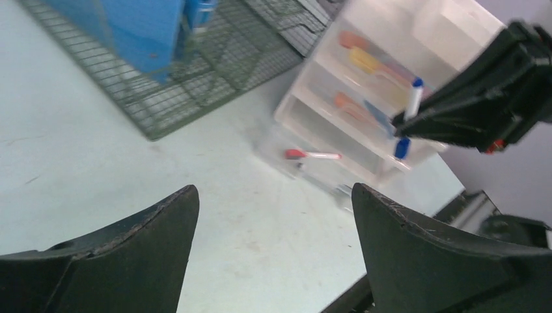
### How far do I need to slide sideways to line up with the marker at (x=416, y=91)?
139 millimeters right

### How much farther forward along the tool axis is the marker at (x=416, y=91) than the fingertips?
about 141 millimeters

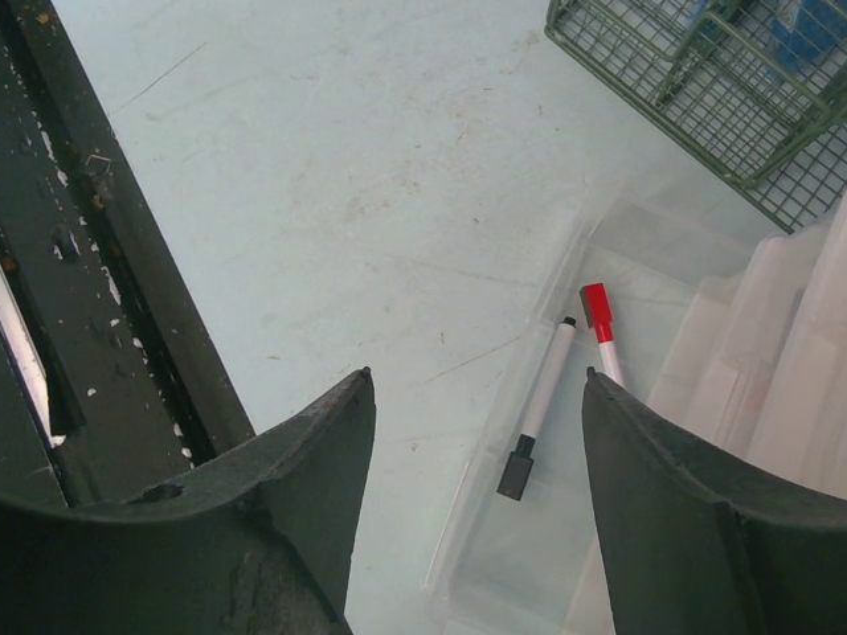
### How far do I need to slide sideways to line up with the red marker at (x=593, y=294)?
64 millimeters right

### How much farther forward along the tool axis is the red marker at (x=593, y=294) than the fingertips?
about 132 millimeters

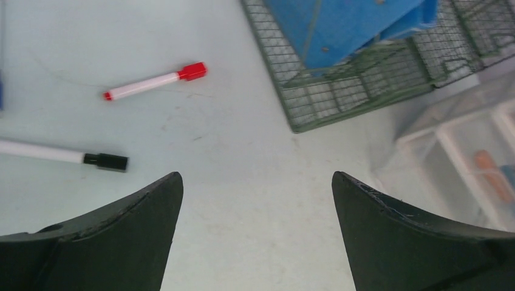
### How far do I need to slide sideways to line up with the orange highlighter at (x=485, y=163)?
321 millimeters right

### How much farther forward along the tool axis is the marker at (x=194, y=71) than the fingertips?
about 157 millimeters

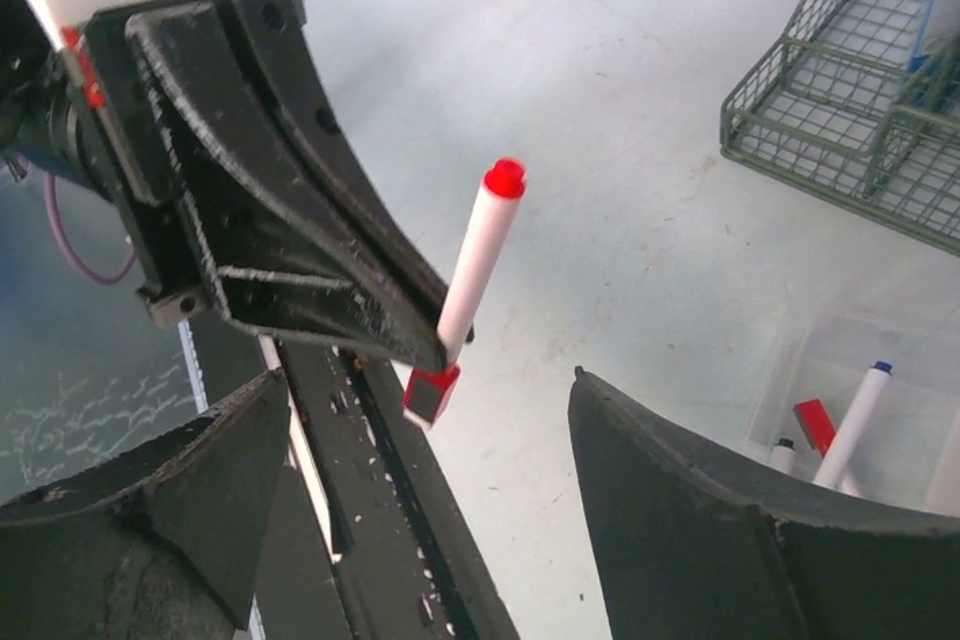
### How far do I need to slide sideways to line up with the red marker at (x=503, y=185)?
17 millimeters right

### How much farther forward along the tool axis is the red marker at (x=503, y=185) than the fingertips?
about 21 millimeters

